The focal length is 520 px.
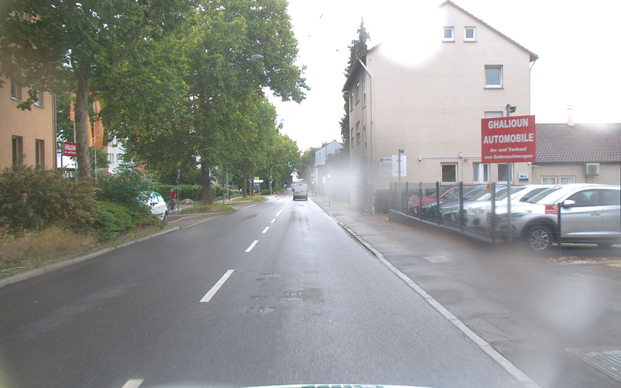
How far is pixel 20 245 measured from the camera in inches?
384

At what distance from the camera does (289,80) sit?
38.0 meters

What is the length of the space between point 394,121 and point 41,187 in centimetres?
2396

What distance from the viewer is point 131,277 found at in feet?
30.7

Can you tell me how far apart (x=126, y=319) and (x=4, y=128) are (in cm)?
1762

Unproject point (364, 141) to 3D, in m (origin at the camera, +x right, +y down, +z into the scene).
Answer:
(3.31, -3.24, 35.76)

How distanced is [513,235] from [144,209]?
38.5ft

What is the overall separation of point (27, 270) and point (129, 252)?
12.9ft

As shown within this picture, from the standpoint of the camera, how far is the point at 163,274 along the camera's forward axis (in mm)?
9728

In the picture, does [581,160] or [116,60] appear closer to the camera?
[116,60]

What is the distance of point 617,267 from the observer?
35.5 feet

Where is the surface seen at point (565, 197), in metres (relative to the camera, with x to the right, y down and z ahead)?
(6.17, 0.15, 12.88)

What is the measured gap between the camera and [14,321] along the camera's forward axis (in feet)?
20.3

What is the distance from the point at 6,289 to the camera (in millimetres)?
8421

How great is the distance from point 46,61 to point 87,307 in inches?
363

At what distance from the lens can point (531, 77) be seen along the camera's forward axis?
33.5 meters

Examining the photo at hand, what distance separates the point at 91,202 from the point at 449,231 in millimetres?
9760

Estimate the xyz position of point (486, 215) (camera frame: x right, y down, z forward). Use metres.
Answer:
(4.09, 0.57, 12.51)

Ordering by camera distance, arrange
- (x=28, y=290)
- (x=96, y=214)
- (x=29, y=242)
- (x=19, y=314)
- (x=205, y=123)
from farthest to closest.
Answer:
(x=205, y=123)
(x=96, y=214)
(x=29, y=242)
(x=28, y=290)
(x=19, y=314)

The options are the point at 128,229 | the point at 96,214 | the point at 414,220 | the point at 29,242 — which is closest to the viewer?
the point at 29,242

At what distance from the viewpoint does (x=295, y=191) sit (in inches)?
2879

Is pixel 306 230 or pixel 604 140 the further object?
pixel 604 140

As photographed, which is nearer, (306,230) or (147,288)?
(147,288)
